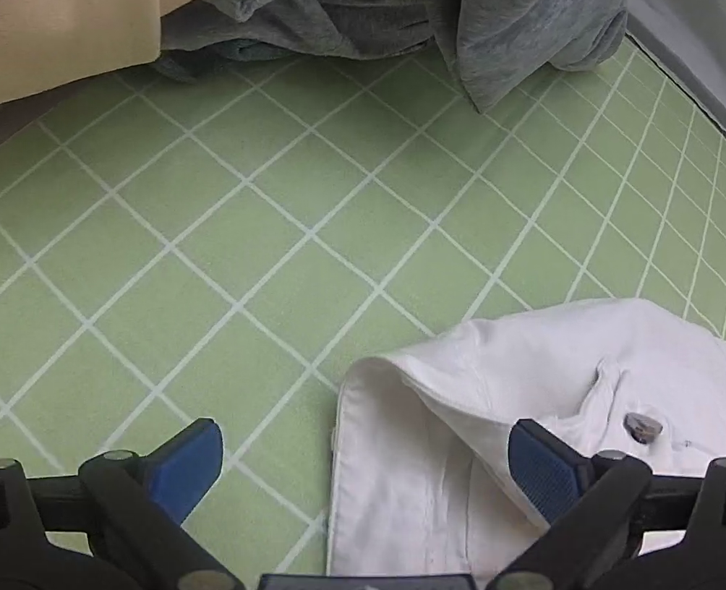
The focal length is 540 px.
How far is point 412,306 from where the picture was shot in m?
0.23

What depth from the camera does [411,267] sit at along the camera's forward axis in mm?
243

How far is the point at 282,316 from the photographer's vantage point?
8.47 inches

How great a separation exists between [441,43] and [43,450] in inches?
9.17

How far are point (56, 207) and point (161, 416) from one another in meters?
0.10

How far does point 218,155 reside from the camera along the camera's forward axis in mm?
237

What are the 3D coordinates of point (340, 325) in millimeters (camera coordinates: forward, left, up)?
(221, 9, -13)

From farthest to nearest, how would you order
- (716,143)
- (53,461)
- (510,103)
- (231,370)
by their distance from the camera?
(716,143) > (510,103) > (231,370) > (53,461)

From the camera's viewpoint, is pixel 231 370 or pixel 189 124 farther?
pixel 189 124

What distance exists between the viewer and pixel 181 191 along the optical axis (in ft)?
0.73

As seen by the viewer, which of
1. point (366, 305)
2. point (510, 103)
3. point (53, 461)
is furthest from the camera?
point (510, 103)

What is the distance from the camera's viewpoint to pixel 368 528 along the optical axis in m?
0.19

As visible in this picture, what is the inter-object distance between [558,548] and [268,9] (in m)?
0.23

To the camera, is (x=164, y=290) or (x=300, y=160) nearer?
(x=164, y=290)

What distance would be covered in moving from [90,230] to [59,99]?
0.265ft

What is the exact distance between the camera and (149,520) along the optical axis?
7.3 cm

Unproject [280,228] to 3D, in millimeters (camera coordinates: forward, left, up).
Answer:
(231, 36, 29)

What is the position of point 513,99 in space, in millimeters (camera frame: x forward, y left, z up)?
(319, -96, 125)

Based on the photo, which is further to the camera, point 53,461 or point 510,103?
point 510,103

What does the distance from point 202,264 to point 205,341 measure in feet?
0.11

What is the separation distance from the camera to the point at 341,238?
0.782ft

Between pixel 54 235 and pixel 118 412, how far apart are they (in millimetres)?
80

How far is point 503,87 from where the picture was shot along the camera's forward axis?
228mm
